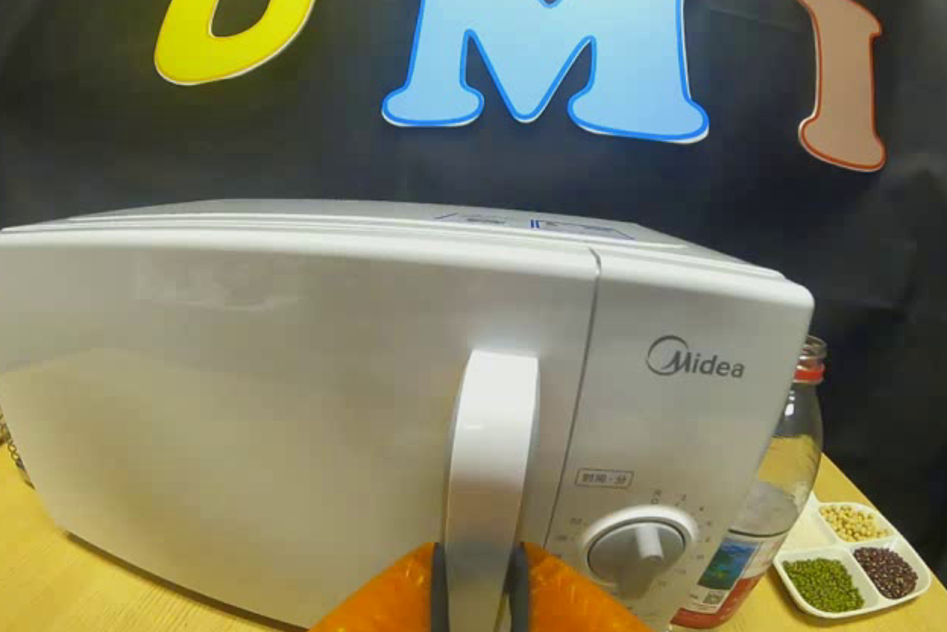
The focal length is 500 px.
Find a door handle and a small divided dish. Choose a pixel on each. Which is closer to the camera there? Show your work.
Door handle: pixel (490, 459), depth ≈ 11.6 cm
Small divided dish: pixel (852, 561), depth ≈ 26.2 cm
Comparison: 11.6 < 26.2
Answer: door handle
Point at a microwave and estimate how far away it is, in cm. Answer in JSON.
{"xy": [286, 412], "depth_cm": 14.2}
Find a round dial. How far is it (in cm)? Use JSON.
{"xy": [641, 550], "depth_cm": 14.4}
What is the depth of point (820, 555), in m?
0.282
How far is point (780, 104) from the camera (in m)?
0.398
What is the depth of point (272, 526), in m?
0.165
